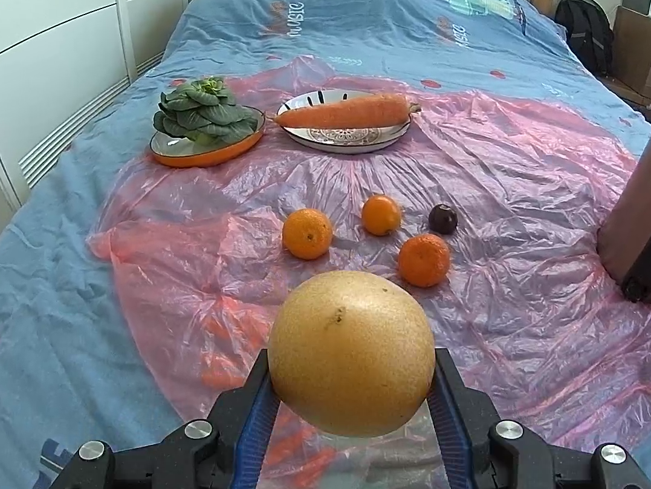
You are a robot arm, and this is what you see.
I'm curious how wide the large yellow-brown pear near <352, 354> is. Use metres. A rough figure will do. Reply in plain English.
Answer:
The true width of the large yellow-brown pear near <352, 354> is 0.05 m.
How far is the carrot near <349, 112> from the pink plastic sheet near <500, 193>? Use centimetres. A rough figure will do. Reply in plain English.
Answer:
Measured in 3D, the distance from the carrot near <349, 112> to the pink plastic sheet near <500, 193> is 22 cm.
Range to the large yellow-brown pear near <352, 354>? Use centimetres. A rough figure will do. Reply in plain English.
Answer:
The large yellow-brown pear near <352, 354> is at a depth of 9 cm.
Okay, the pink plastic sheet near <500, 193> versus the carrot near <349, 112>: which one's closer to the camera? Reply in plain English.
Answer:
Comparing how far the pink plastic sheet near <500, 193> and the carrot near <349, 112> are from the camera, the nearer is the pink plastic sheet.
